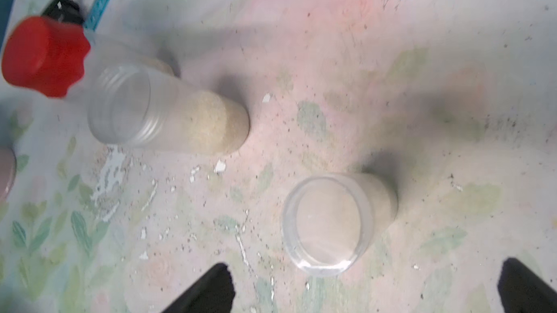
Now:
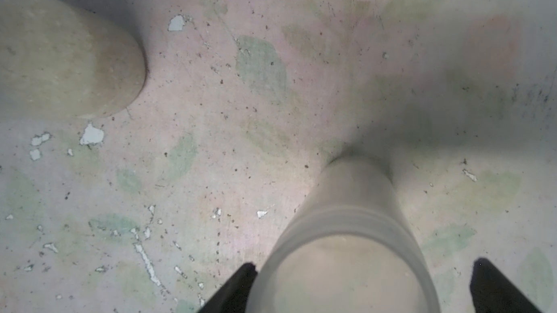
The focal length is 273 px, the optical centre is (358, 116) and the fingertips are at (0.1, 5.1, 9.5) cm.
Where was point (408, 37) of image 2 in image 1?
[402, 90]
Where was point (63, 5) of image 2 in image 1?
[215, 94]
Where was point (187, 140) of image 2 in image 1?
[268, 167]
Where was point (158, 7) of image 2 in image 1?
[257, 90]
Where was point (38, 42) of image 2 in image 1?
[203, 114]
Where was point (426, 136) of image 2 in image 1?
[420, 158]
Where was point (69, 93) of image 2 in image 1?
[213, 139]
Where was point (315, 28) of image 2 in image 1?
[343, 92]
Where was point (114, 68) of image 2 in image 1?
[234, 125]
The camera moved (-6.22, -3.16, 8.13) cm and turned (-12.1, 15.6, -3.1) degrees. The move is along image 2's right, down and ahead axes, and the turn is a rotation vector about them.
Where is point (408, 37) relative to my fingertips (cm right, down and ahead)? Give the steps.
In image 1: (402, 90)
Lens distortion: small
Without the rotation = (402, 90) rotated by (12.1, -15.6, 3.1) degrees = (330, 30)
Parallax in x = 330 - 408 = -78 px
Pixels from centre = 330 - 358 = -28 px
Depth = (focal length × move right - pixels from centre × move ahead) / parallax = (273 × (-6.22) - (-28) × 8.13) / (-78) = (-1698.06 - (-227.64)) / (-78) = -1470.42 / (-78) = 18.9 cm
Right of the camera ≈ 3.4 cm
Down from the camera ≈ -5.1 cm
Offset = (right, down, depth) - fingertips = (3.4, -5.1, 18.9) - (0.1, 5.1, 9.5) = (3.3, -10.2, 9.4) cm
Would the fingertips close on that exact spot? no
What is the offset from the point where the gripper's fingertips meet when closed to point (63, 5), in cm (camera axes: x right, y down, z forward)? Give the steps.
In image 1: (215, 94)
Lens distortion: small
Without the rotation = (215, 94) rotated by (12.1, -15.6, 3.1) degrees = (93, 9)
Parallax in x = 93 - 63 = 30 px
Pixels from centre = 93 - 358 = -265 px
Depth = (focal length × move right - pixels from centre × move ahead) / parallax = (273 × (-6.22) - (-265) × 8.13) / 30 = (-1698.06 - (-2154.45)) / 30 = 456.39 / 30 = 15.2 cm
Right of the camera ≈ -16.5 cm
Down from the camera ≈ -5.8 cm
Offset = (right, down, depth) - fingertips = (-16.5, -5.8, 15.2) - (0.1, 5.1, 9.5) = (-16.6, -10.9, 5.7) cm
Would the fingertips close on that exact spot? no
